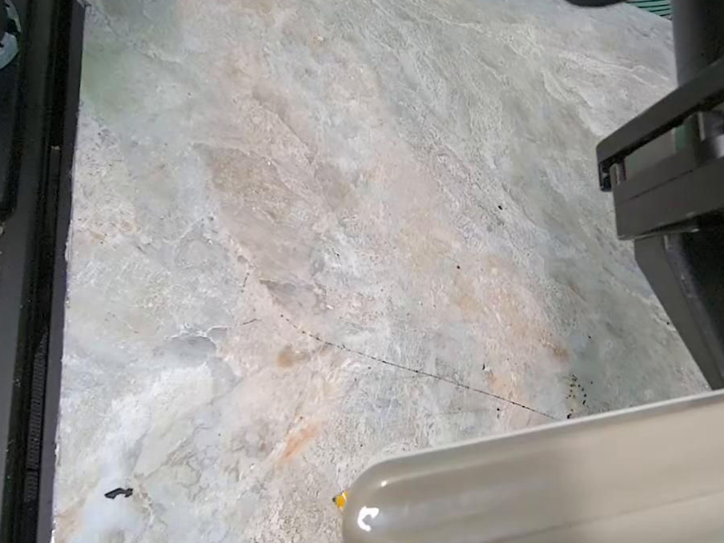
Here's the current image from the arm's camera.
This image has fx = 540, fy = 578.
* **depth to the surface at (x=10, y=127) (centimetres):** 31.3
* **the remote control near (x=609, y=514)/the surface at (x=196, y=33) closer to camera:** remote control near (x=609, y=514)
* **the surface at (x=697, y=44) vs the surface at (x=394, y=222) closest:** surface at (x=697, y=44)
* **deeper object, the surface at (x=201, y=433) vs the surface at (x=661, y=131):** surface at (x=201, y=433)
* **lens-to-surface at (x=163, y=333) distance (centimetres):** 29.4
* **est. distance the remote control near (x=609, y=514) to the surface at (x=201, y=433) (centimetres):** 22.0
